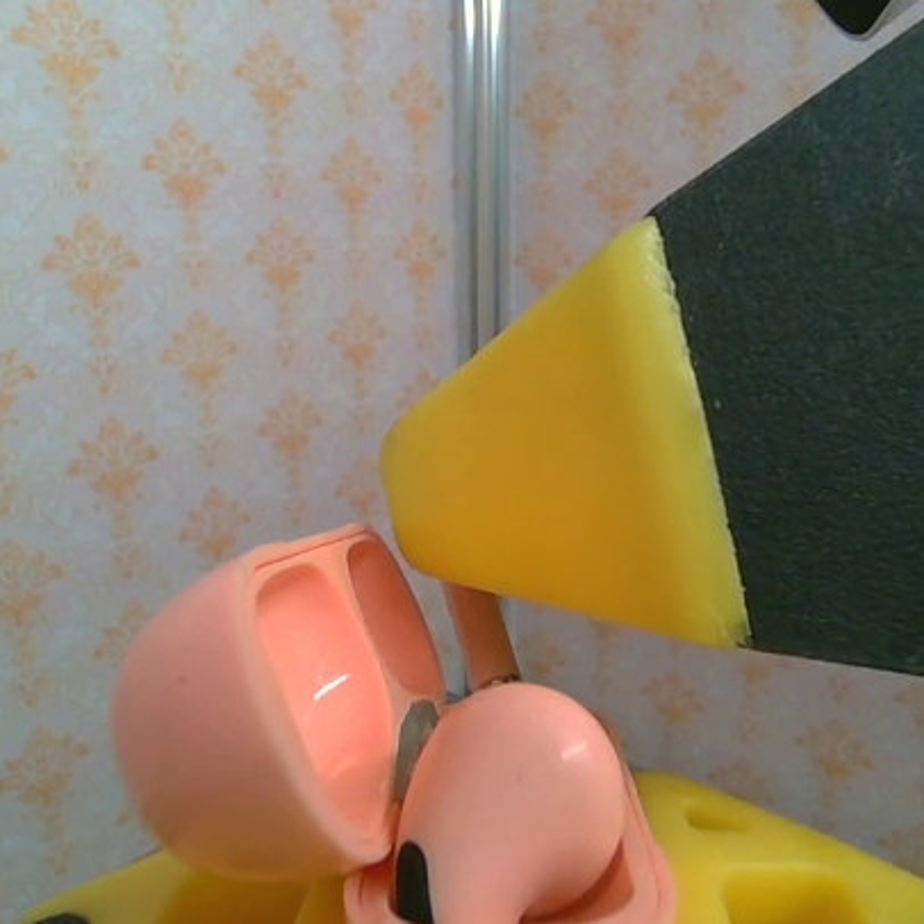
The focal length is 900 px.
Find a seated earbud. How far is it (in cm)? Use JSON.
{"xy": [513, 818], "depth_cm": 5.6}
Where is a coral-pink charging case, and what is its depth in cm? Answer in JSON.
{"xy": [274, 711], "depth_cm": 5.2}
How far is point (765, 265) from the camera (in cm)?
6.8
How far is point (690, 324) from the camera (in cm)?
6.8
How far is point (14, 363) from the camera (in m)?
0.514
